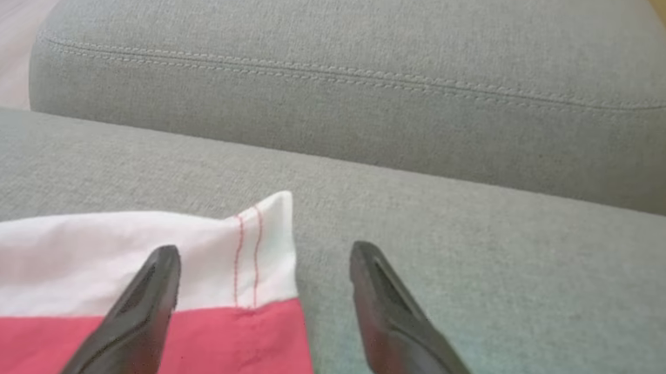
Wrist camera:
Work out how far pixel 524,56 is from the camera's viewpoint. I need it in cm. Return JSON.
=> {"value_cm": 30.8}
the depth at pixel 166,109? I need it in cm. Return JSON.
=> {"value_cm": 30.9}
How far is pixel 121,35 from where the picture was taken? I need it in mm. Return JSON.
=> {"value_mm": 293}
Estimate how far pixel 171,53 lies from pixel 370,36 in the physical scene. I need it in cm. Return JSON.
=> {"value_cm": 13.8}
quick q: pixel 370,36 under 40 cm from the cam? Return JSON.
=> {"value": true}
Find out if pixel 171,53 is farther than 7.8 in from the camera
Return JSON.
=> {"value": true}
